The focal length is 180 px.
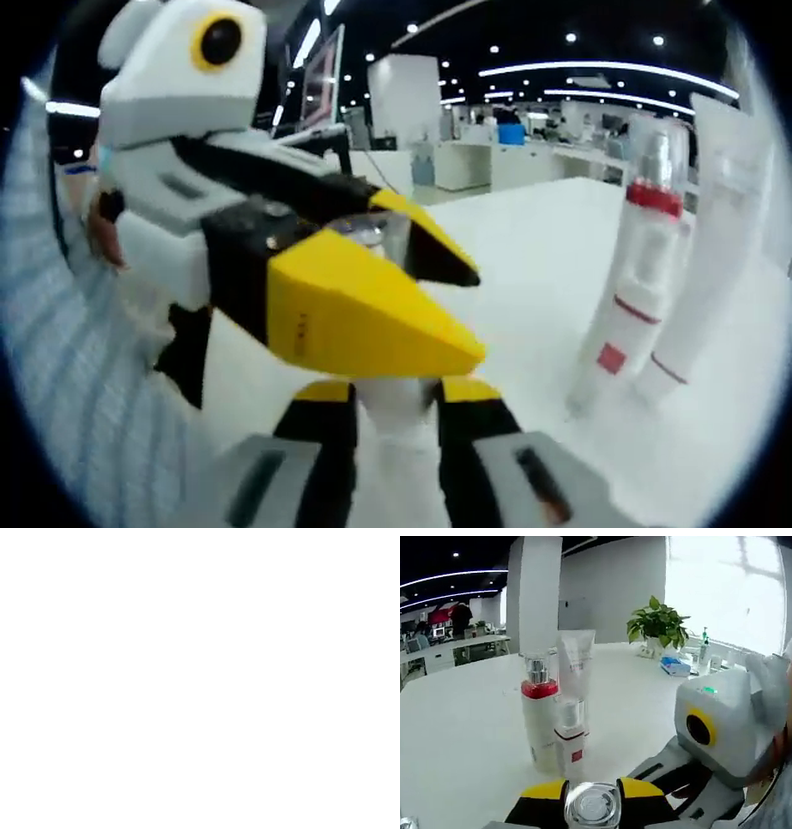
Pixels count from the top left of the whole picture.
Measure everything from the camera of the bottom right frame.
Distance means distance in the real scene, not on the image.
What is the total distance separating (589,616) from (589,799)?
3.134 metres

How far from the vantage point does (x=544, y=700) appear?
194 millimetres

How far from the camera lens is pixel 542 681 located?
193 millimetres

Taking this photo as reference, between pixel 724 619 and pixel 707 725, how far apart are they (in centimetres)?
217.6

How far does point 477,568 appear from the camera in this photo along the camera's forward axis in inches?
116.33

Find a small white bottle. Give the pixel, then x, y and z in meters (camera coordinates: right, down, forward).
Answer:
[592,810], at (-0.001, 0.066, 0.077)

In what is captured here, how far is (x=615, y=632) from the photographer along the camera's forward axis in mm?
2689

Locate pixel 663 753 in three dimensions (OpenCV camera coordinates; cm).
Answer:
(6.2, 6.2, 14.6)

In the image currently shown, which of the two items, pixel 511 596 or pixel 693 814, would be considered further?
pixel 511 596

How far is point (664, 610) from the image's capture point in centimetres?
96.1

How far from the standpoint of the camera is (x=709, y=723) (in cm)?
8.8

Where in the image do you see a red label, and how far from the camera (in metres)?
(576,756), 0.198 metres

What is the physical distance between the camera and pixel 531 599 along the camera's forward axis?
2333 mm

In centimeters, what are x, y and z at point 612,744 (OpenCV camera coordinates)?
(2.8, 10.4, 29.2)

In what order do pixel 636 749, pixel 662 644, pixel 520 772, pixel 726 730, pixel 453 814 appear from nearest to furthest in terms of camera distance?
pixel 726 730 < pixel 453 814 < pixel 520 772 < pixel 636 749 < pixel 662 644

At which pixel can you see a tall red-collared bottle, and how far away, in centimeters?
(538, 716), 19.8 centimeters

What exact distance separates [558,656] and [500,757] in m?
0.184

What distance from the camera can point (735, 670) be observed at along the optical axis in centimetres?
9.5

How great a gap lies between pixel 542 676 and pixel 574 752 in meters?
0.093

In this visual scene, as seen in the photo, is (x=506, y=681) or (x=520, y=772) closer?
(x=520, y=772)

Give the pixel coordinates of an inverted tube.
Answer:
(575, 665)

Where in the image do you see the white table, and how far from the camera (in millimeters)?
(460, 728), 290 millimeters
